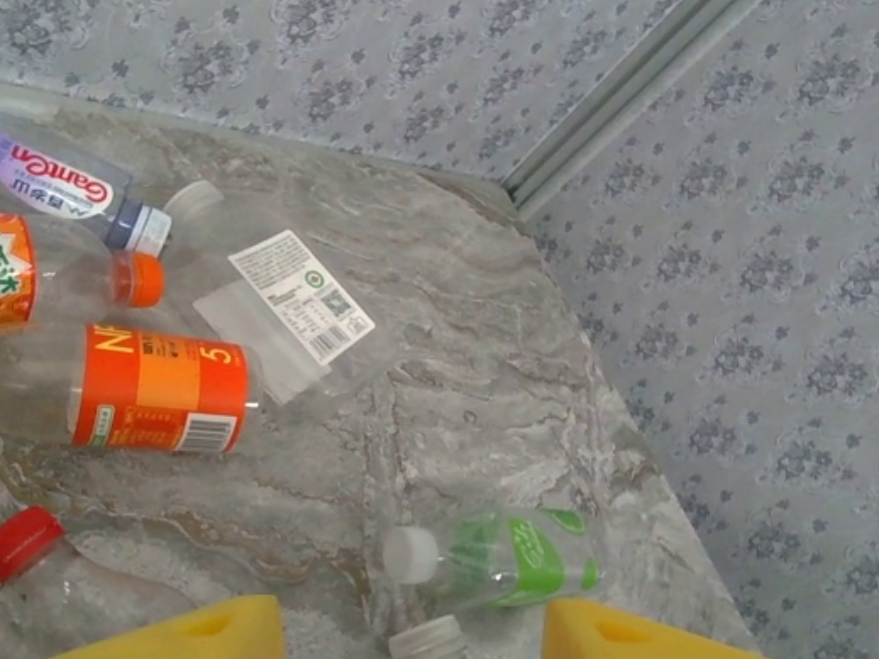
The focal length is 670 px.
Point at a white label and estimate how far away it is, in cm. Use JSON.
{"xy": [293, 282], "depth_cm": 40.9}
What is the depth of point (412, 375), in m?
0.508
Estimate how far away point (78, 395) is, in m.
0.291
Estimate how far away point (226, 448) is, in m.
0.340
